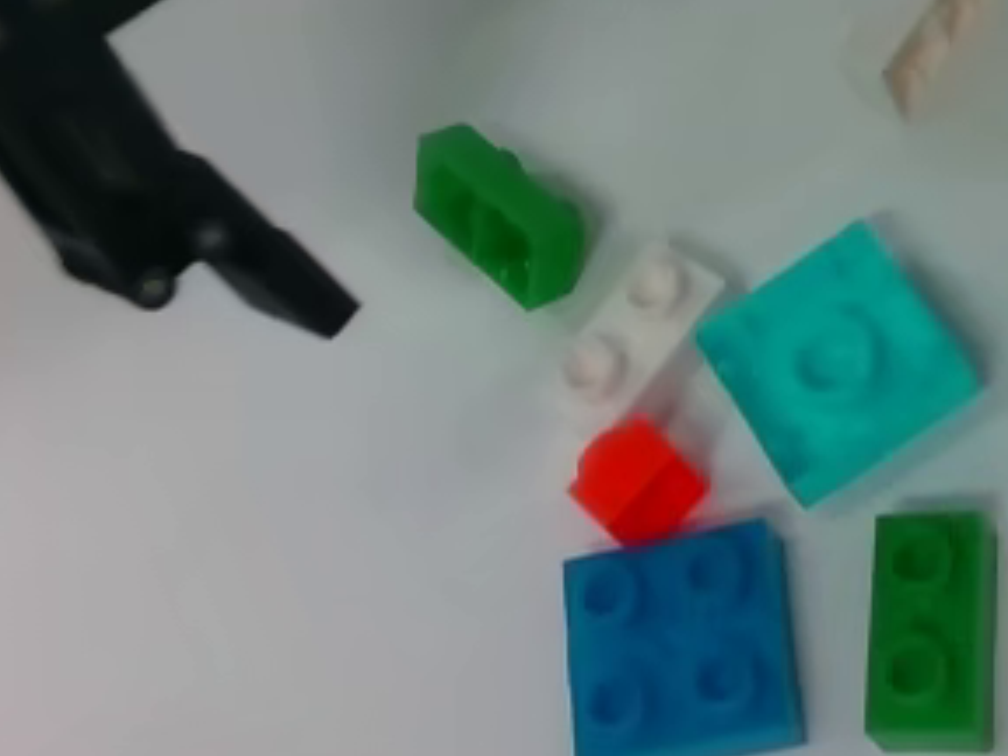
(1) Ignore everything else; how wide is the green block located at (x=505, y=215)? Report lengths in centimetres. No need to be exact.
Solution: 2 centimetres.
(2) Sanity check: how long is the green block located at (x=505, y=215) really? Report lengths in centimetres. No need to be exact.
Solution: 4 centimetres.
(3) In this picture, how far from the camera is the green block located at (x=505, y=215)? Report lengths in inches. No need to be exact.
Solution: 13 inches.
